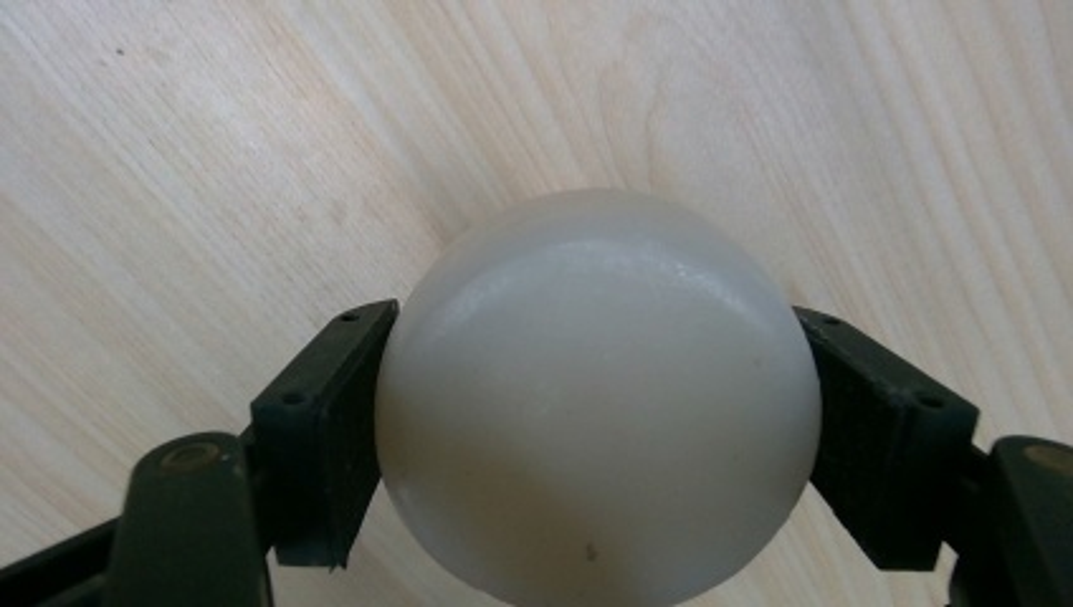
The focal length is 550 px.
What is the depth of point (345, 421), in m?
0.072
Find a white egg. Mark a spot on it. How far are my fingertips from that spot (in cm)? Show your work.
Where the fingertips would meet: at (579, 335), depth: about 11.2 cm
White egg: at (598, 390), depth: about 7.2 cm
Forward = object depth - fingertip depth = 7.2 - 11.2 = -4.0 cm
Right of the fingertips: about -0.1 cm
Down from the fingertips: about 0.5 cm
Distance = sqrt(forward^2 + right^2 + down^2) = sqrt((-4.0)^2 + (-0.1)^2 + 0.5^2) = 4.0 cm
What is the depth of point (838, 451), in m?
0.079
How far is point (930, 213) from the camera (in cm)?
15.0
